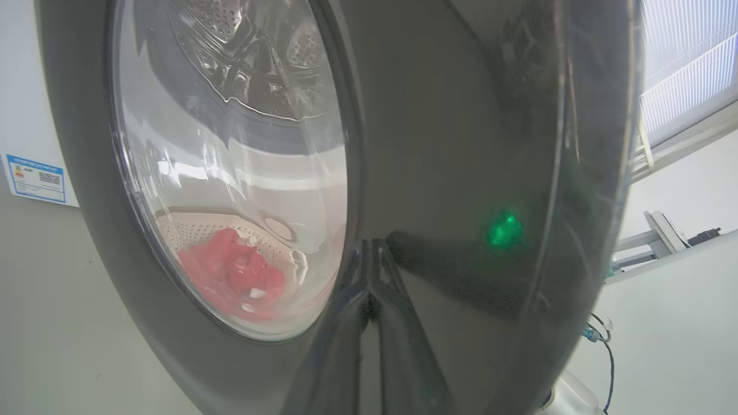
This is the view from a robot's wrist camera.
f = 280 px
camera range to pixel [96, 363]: 40.6 cm
